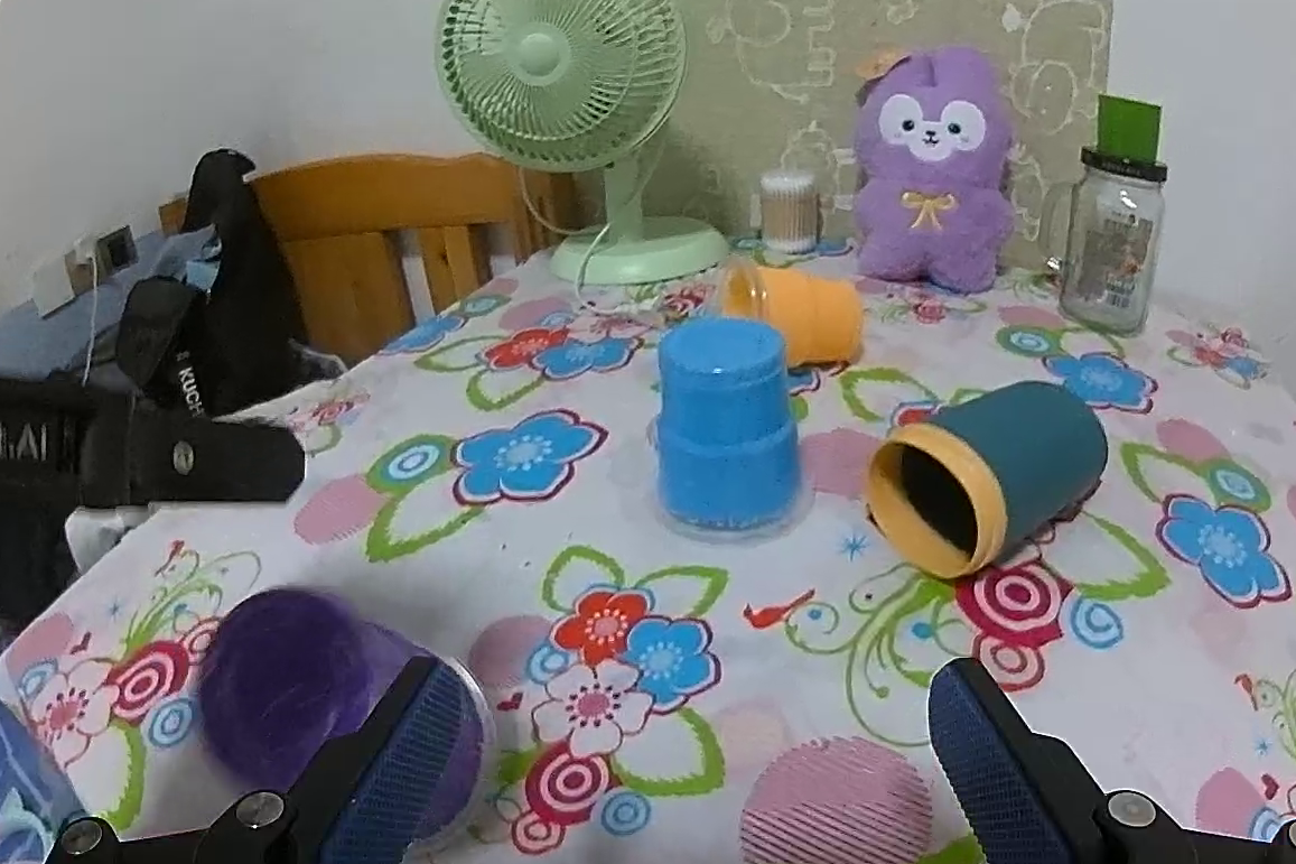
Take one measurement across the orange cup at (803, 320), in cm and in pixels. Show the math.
Real size ≈ 9.6 cm
Edges: (717, 300), (862, 335)
Size in the image = √((862 − 717)² + (335 − 300)²) = 149 px
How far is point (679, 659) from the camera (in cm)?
24.7
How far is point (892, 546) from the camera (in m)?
0.287
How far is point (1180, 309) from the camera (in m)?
0.512
